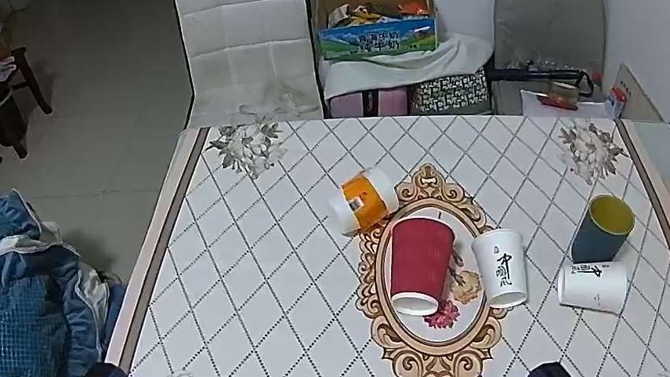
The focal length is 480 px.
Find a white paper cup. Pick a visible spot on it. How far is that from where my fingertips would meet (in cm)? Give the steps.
Where the fingertips would meet: pixel (323, 350), depth: about 13.1 cm
White paper cup: pixel (497, 250), depth: about 62.0 cm
Forward = object depth - fingertip depth = 62.0 - 13.1 = 48.9 cm
Right of the fingertips: about 23.4 cm
Down from the fingertips: about -0.1 cm
Distance = sqrt(forward^2 + right^2 + down^2) = sqrt(48.9^2 + 23.4^2 + (-0.1)^2) = 54.2 cm
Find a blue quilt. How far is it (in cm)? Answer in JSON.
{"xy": [5, 342], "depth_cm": 89.4}
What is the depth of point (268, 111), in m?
1.468
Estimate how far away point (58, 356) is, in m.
0.982
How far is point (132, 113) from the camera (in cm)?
230.4
